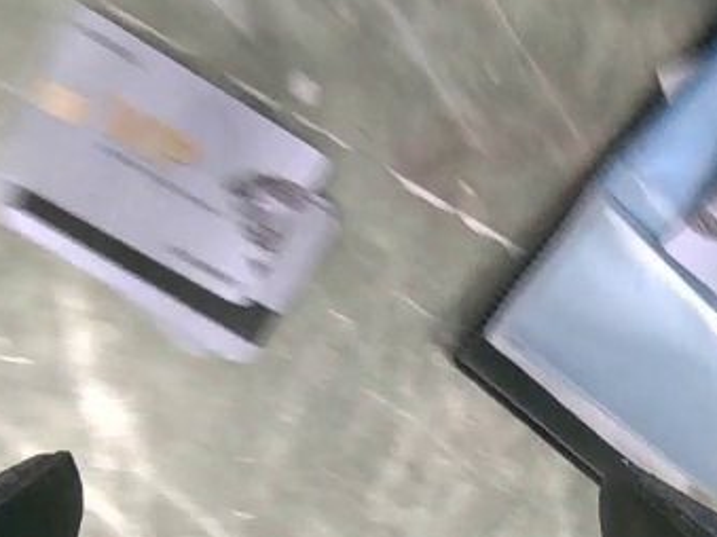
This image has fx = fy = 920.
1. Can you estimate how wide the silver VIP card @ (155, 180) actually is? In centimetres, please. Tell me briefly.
6.8cm, roughly.
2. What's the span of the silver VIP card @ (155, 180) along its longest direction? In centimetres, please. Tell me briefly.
Approximately 9.8cm.
